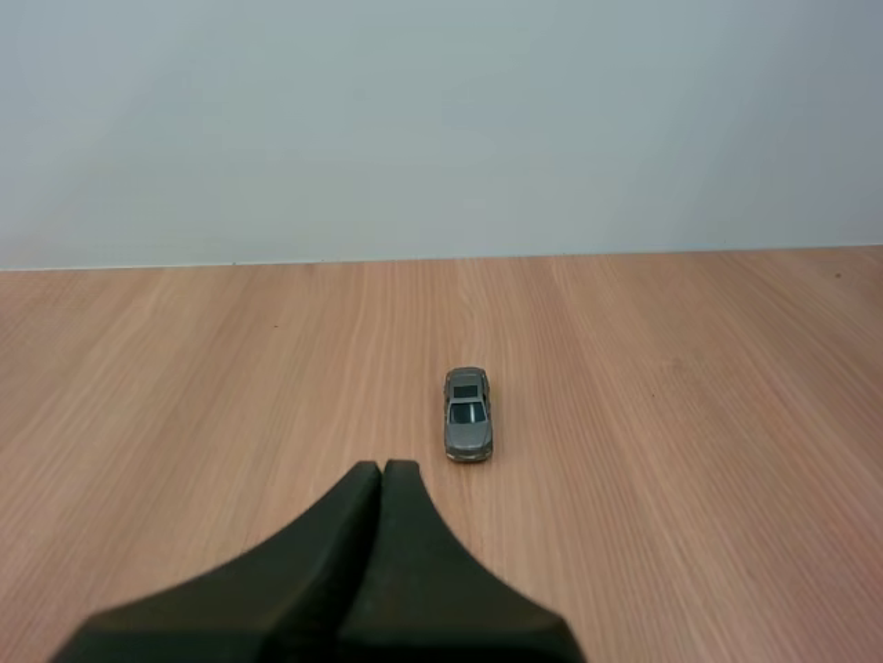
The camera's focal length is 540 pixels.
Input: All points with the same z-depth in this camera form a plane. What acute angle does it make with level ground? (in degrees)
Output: 55
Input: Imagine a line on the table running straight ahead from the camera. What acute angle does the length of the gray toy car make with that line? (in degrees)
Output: 2
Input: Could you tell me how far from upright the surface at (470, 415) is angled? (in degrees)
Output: 68
